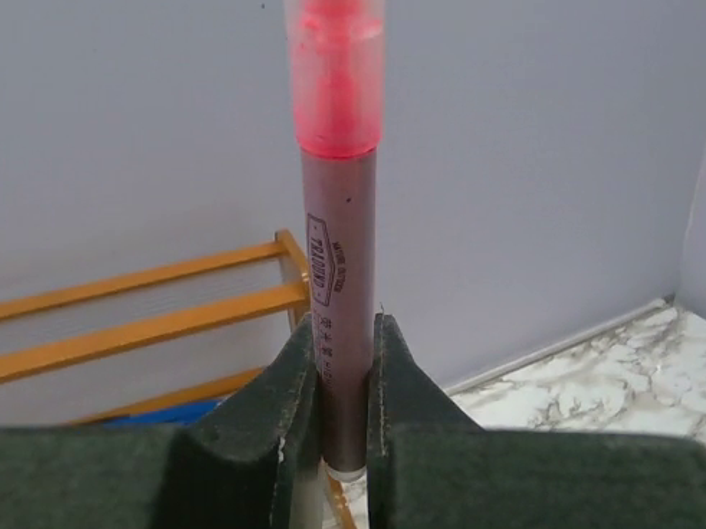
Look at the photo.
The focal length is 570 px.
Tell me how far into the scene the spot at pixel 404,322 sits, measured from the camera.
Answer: Roughly 685 millimetres.
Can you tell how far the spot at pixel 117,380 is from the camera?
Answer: Roughly 553 millimetres.
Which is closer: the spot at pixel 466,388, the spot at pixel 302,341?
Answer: The spot at pixel 302,341.
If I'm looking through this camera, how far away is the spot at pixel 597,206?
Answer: Roughly 749 millimetres.
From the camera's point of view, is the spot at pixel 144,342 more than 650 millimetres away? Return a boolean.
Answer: False
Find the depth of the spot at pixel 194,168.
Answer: Roughly 504 millimetres.
